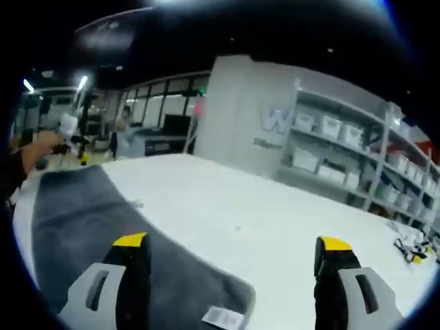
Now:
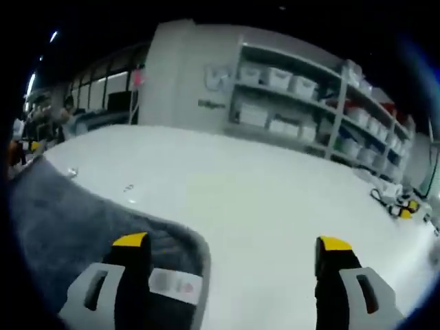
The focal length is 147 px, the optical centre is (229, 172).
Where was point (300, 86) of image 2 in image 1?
[348, 135]
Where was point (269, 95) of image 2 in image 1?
[319, 140]
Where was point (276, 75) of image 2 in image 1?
[328, 124]
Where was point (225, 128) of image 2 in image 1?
[278, 171]
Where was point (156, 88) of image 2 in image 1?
[215, 120]
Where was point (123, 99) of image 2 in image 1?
[180, 123]
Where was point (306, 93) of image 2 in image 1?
[353, 142]
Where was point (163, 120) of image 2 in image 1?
[219, 153]
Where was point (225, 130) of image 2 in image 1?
[278, 173]
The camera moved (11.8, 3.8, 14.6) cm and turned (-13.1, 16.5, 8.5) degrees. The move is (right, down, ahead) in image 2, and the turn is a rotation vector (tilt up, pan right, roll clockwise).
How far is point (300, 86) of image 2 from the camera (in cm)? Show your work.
Match in image 1: (348, 135)
Lens distortion: too large to triangulate
Depth by eye ≈ 140.9 cm
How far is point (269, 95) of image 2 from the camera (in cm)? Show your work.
Match in image 1: (319, 140)
Lens distortion: too large to triangulate
Depth by eye ≈ 205.2 cm
